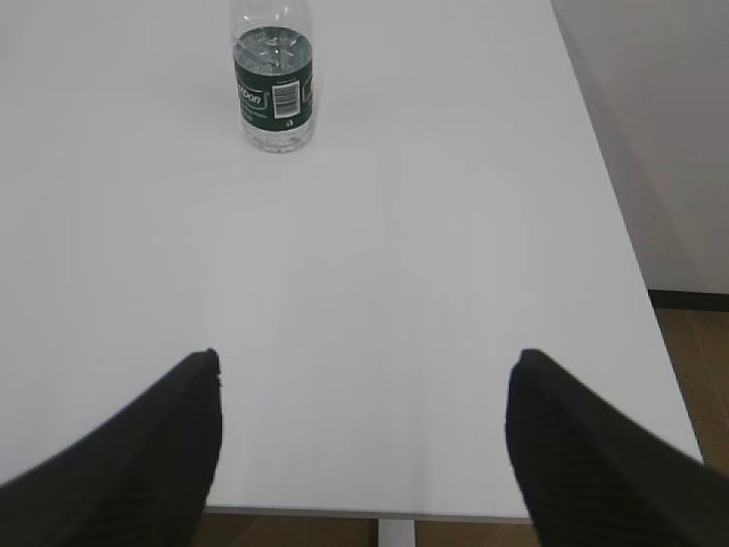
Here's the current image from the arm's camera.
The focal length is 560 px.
axial distance tip to the bottle at x=269, y=29 = 0.323 meters
left or right the bottle at x=269, y=29 = left
